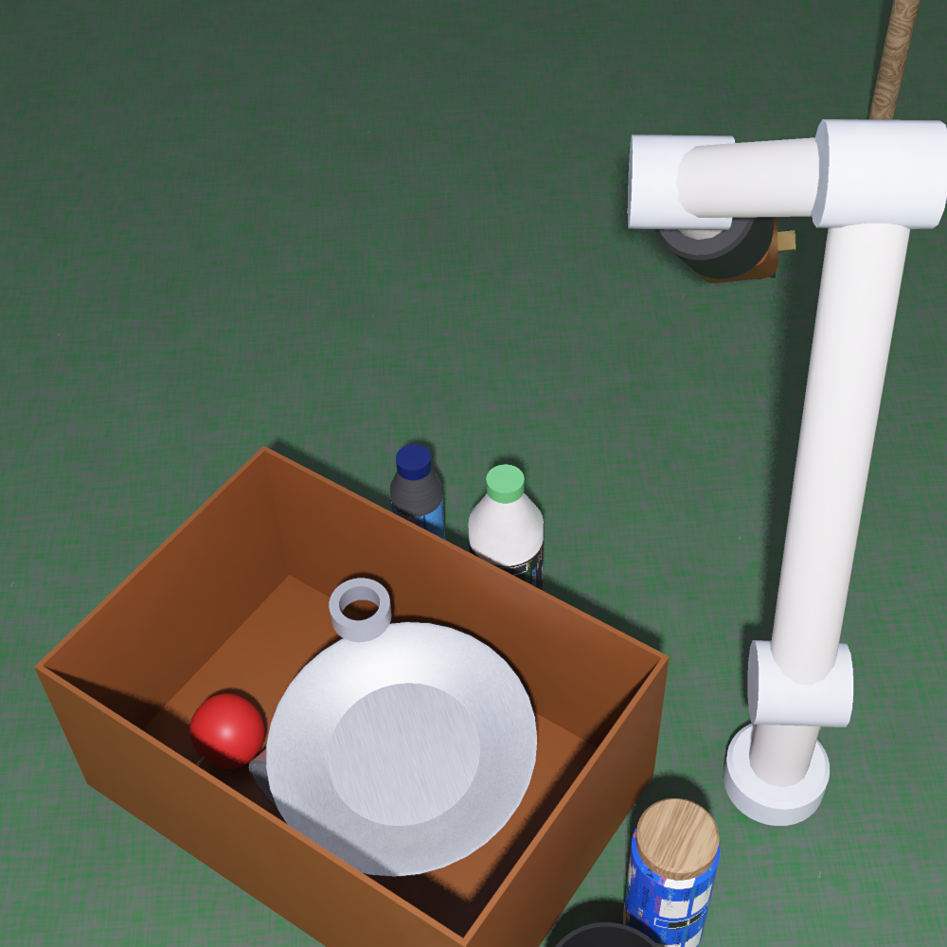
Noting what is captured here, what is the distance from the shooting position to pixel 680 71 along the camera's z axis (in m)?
1.828

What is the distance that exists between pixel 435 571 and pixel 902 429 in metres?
0.535

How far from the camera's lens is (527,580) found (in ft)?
3.931

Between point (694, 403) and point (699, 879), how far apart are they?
58.8 cm

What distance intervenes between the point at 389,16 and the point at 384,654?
1.106 meters

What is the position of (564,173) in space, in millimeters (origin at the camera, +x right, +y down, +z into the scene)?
(107, -353, 1694)

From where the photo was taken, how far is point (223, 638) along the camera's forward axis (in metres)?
1.254

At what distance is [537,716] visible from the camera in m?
1.201

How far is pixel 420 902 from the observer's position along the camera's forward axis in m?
1.095

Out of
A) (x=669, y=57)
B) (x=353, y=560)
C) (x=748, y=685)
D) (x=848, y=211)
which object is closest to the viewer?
(x=848, y=211)

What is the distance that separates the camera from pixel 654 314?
60.17 inches

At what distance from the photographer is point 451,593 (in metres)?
1.155

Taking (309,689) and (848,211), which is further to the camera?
(309,689)

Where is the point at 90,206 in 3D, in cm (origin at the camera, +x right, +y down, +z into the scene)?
(-44.6, -31.0, 167.6)

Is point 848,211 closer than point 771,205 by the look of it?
Yes

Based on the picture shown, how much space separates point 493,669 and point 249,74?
1.043 metres

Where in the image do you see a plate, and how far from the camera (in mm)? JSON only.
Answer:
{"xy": [402, 749], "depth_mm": 1088}

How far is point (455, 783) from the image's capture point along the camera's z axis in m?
1.068
